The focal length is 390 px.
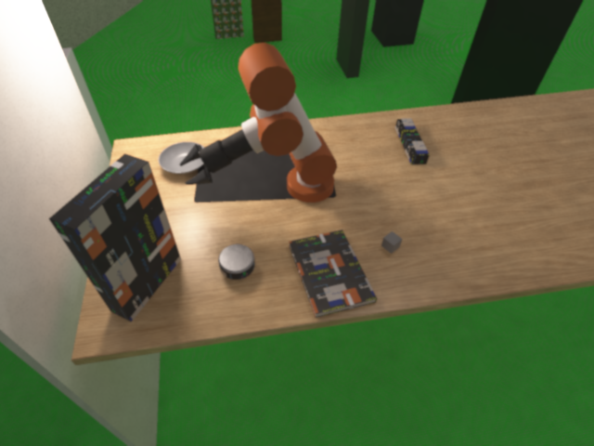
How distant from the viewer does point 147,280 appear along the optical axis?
840 millimetres

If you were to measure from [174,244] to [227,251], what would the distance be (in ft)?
0.410

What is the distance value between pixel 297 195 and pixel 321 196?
6.5cm

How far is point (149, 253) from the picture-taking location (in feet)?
2.683

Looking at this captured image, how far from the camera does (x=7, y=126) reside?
2.414 ft

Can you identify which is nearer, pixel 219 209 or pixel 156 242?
pixel 156 242

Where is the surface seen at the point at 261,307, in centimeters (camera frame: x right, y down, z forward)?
(-7.9, 18.6, 86.8)

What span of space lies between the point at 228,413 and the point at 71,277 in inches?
36.11

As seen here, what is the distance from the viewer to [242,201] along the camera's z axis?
3.565 feet

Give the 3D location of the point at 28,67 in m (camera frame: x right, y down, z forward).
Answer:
(-0.597, -0.346, 0.845)

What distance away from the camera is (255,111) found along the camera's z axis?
905mm

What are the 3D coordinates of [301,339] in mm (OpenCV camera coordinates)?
(18, 518, 1758)

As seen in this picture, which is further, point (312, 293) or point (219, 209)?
point (219, 209)

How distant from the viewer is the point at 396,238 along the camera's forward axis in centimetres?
96.7

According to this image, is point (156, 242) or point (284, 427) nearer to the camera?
point (156, 242)

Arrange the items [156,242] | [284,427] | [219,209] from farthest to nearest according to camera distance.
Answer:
[284,427] → [219,209] → [156,242]

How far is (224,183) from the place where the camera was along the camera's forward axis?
3.711 ft

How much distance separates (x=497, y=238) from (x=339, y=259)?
41.0 cm

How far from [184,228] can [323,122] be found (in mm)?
617

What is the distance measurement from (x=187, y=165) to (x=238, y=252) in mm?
398

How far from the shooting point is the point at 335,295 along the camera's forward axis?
2.865ft

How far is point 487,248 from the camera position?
3.258ft

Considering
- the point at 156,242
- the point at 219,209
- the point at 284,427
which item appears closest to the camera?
the point at 156,242
